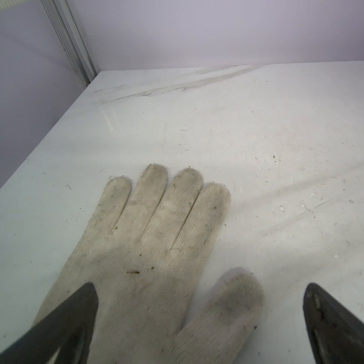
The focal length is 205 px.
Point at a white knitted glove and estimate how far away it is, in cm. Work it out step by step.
Pixel: (156, 245)
Opposite edges: (82, 235), (253, 327)
Apparent size = sqrt((253 - 82)**2 + (327 - 235)**2) = 194 px
Real size ~ 14.6 cm
Depth = focal length * real size / apparent size = 205 * 14.6 / 194 = 15.4 cm
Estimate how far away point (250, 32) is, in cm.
36.1
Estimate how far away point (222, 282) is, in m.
0.15
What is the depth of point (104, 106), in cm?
31.8
